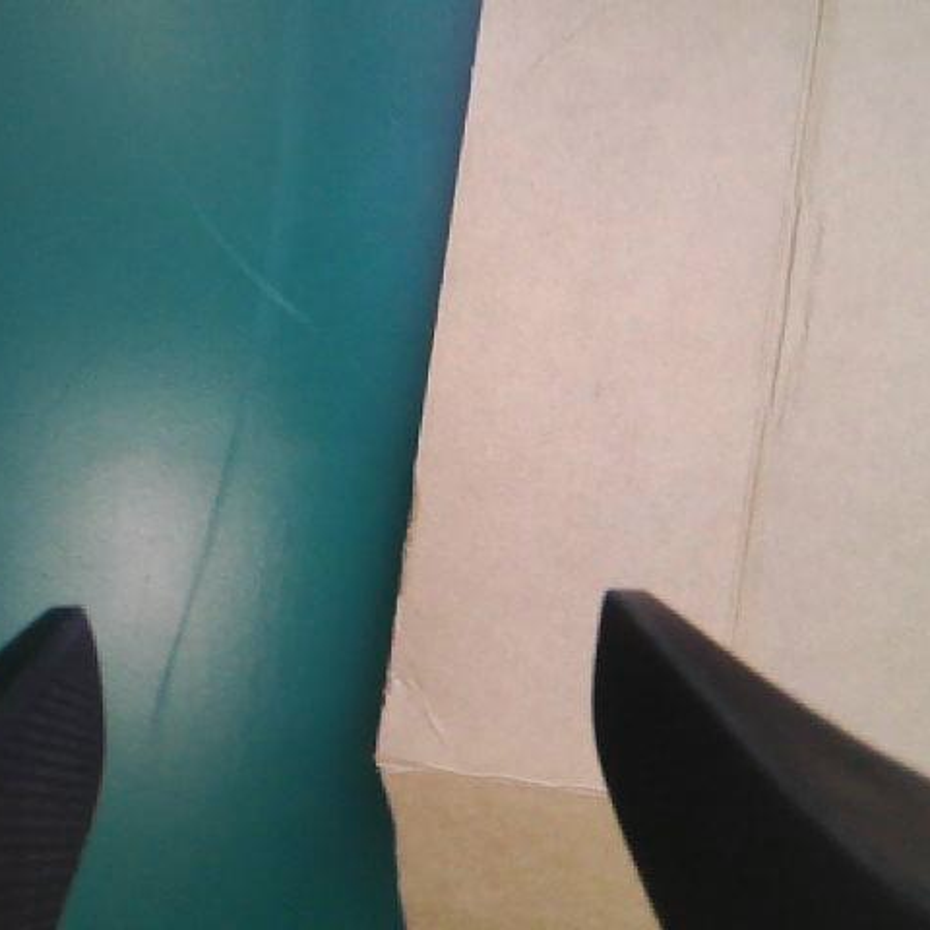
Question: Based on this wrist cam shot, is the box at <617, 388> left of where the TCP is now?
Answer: nope

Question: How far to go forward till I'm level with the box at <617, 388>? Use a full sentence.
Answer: For the fingertips to be even with the box at <617, 388>, the arm must advance 17.2 centimetres.

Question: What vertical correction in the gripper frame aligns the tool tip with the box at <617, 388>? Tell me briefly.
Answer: Move the gripper 2.3 centimetres down.

